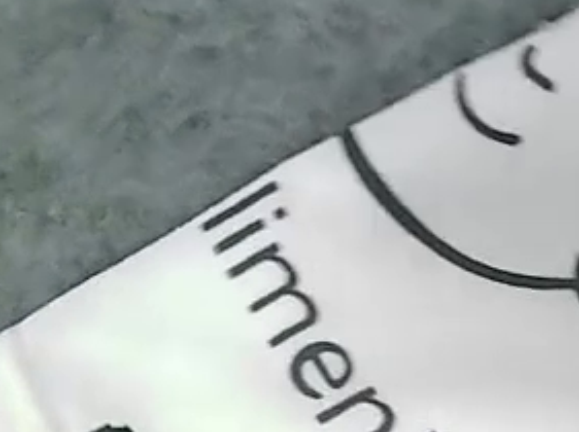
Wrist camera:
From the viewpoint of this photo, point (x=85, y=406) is 0.214m away.
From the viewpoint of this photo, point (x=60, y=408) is 0.214m away.
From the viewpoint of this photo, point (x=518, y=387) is 0.213m away.
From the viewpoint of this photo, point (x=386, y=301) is 0.214m away.
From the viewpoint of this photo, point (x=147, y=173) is 0.216m away.
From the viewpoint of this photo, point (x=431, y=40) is 0.216m away.
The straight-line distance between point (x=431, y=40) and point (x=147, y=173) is 0.071m.
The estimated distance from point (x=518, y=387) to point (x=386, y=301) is 0.035m.
